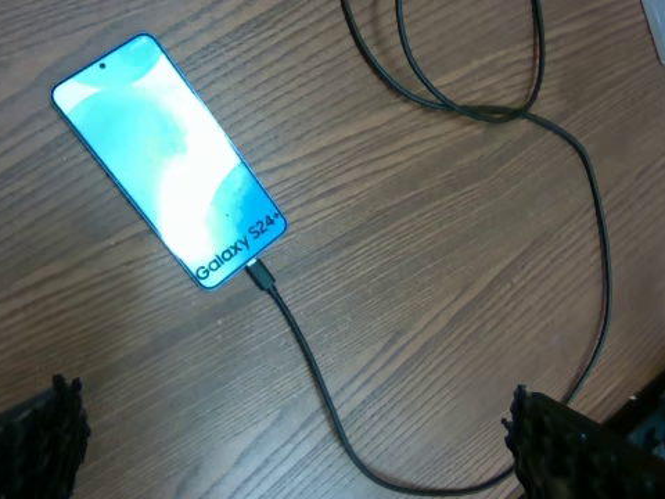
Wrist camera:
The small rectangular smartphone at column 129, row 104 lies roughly 24.6 cm from the fingertips.
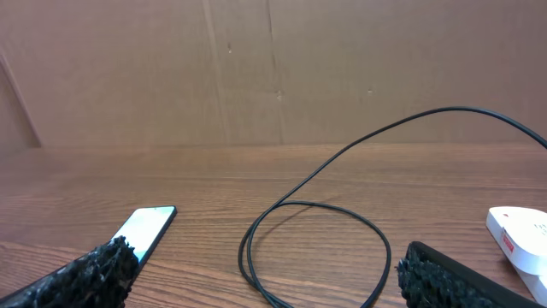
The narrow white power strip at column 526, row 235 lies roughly 29.9 cm from the fingertips.
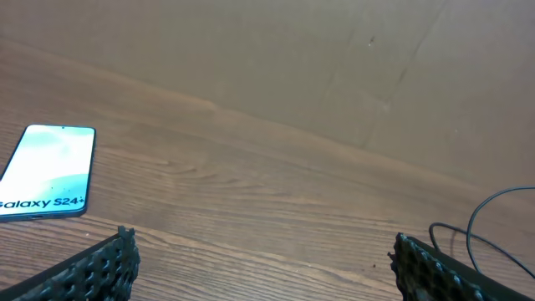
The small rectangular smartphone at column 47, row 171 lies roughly 31.0 cm from the fingertips.
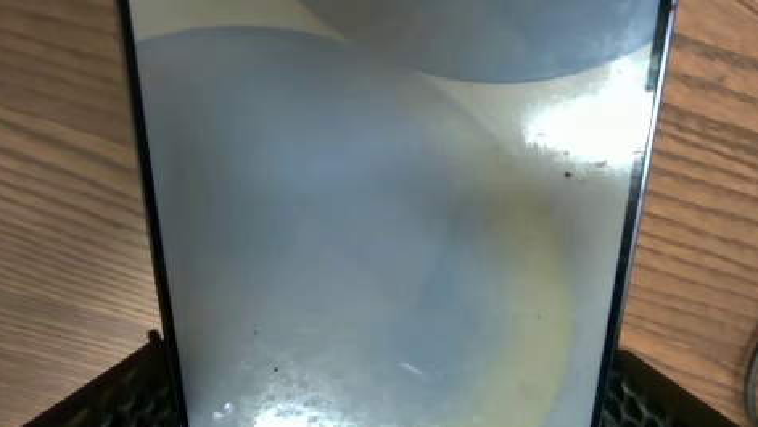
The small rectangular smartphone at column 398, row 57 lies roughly 5.7 cm from the fingertips.
